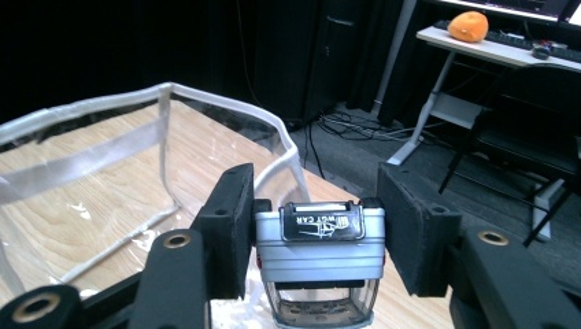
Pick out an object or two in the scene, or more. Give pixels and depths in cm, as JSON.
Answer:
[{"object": "small silver toy car", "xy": [318, 251], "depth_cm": 8.8}]

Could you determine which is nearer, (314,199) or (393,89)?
(314,199)

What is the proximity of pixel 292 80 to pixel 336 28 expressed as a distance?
376mm

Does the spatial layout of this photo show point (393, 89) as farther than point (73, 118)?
Yes

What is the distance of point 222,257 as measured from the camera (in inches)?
2.86

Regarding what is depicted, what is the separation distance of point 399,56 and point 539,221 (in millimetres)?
1161

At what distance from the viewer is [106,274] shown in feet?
1.146

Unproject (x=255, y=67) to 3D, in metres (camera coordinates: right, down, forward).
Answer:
(-0.179, -0.502, 1.549)

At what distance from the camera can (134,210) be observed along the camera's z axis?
16.97 inches

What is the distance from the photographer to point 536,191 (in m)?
1.547

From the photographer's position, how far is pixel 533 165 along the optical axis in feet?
3.920

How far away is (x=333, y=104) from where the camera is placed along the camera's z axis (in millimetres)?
2123

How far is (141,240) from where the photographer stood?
39.2cm

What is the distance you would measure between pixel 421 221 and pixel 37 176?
0.991ft

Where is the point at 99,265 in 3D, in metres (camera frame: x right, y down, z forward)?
(-0.230, 0.122, 0.357)

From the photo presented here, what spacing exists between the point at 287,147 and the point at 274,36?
137.7 cm

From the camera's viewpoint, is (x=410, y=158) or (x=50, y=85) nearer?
(x=50, y=85)

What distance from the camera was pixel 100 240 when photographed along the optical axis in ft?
1.264
